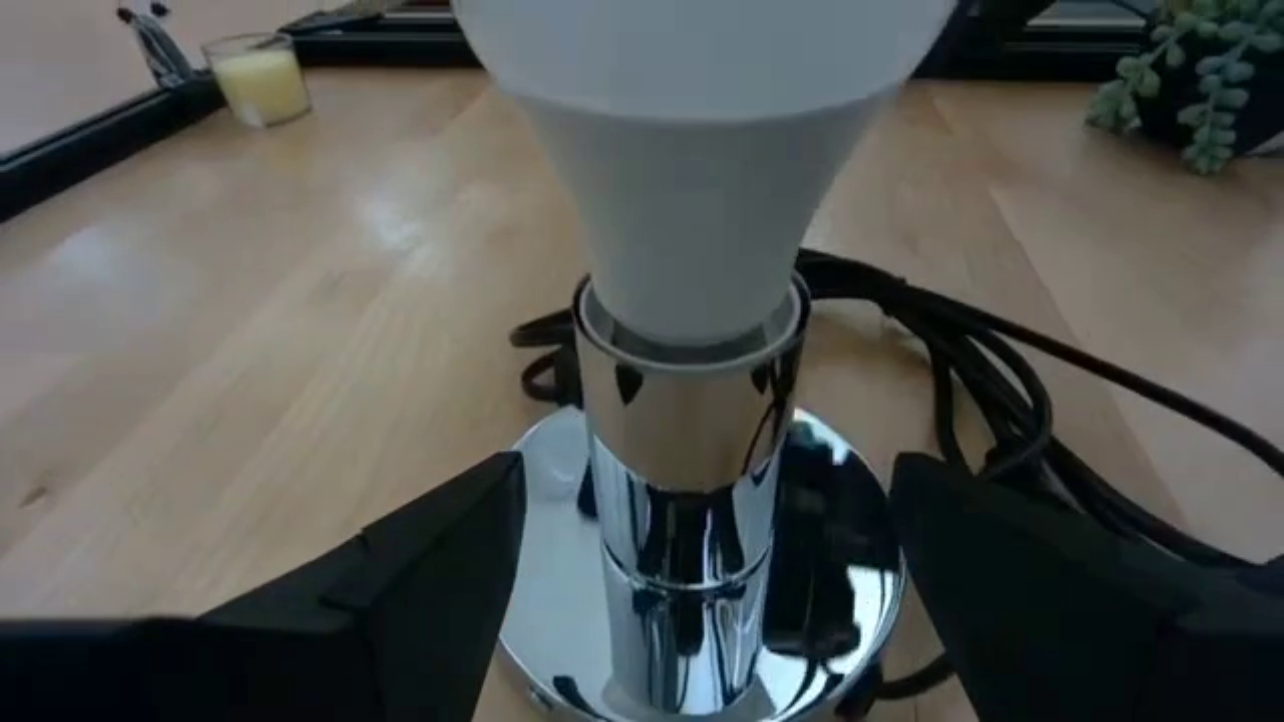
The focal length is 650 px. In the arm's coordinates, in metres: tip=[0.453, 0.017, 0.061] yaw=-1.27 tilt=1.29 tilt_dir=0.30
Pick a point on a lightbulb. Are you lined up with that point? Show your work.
Lightbulb: at (697, 101)
Where the gripper would land if lowered straight down: (692, 670)
Gap right in the image: about -0.007 m
Gap up in the image: about -0.018 m, after correcting for the viewing angle (in raw pixels, the point is above the landing spot)
Image right, in the arm's axes = (cos(yaw), sin(yaw)) = (cos(-1.27), sin(-1.27)) = (0.296, -0.955)
Image up, in the arm's axes = (-sin(yaw), cos(yaw)) = (0.955, 0.296)
Move = gap right * image right + gap up * image up = -0.007 * (0.296, -0.955) + (-0.018) * (0.955, 0.296) = (-0.019, 0.001) m
Target = tip + move = (0.453, 0.017) + (-0.019, 0.001) = (0.434, 0.018) m
Distance to move = sqrt((-0.019)^2 + 0.001^2) = 0.019 m
Lined up (within 0.02 m)? 0.019 < 0.02, so yes
